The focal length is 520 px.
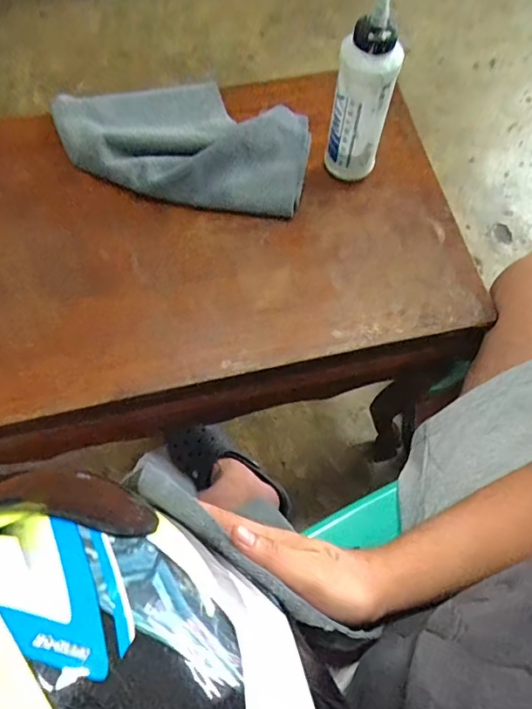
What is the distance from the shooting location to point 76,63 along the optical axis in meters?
1.487

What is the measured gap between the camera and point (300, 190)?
610mm

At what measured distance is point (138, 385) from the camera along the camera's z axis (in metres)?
0.529

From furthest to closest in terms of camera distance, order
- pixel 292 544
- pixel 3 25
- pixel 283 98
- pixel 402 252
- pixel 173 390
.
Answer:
1. pixel 3 25
2. pixel 283 98
3. pixel 402 252
4. pixel 173 390
5. pixel 292 544

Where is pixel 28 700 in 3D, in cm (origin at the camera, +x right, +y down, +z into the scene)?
(-9.5, 13.8, 20.1)

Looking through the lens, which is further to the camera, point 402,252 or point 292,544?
point 402,252

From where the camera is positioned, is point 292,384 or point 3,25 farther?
point 3,25

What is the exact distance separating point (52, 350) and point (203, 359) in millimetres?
159

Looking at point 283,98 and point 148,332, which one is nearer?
point 148,332

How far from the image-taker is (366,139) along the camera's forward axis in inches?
22.44

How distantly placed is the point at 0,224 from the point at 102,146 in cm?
14.6

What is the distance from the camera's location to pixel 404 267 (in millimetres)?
579

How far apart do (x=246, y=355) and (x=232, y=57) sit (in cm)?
116.5

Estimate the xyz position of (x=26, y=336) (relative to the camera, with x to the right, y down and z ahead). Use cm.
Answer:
(-25.1, -1.8, 55.3)

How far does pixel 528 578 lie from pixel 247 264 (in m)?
0.409

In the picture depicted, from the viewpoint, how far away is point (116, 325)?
55.8cm

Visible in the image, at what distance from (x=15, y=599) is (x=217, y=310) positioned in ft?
1.236

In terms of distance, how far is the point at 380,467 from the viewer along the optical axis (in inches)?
39.43

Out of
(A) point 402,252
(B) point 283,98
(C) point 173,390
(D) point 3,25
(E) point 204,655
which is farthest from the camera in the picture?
(D) point 3,25

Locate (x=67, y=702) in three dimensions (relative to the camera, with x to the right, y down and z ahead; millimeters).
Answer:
(-80, 141, 203)

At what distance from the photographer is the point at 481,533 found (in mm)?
355

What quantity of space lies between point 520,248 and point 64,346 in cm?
107.5

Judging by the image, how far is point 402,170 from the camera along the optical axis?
0.640 metres
